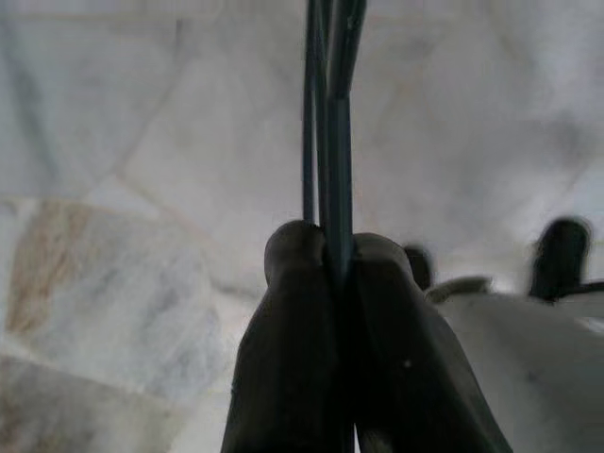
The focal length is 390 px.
Find the real distance, not the image one, between the spot at pixel (190, 89) and the spot at pixel (429, 76). [cm] Roughly is fine. 39 centimeters
Distance of the spot at pixel (108, 308) from the lens? [cm] Roughly is fine. 68 centimeters
How far would I have to move to get from the spot at pixel (470, 235) to the spot at pixel (54, 159) in a straight line? [cm] Roughly is fine. 72 centimeters
The spot at pixel (210, 147) — depth? [cm] Roughly is fine. 64 centimeters
How far back from the lens is the spot at pixel (397, 25)? [cm] Roughly is fine. 60 centimeters
Compute the depth of the spot at pixel (470, 235) in camera coordinates. [cm] Roughly is fine. 62 centimeters
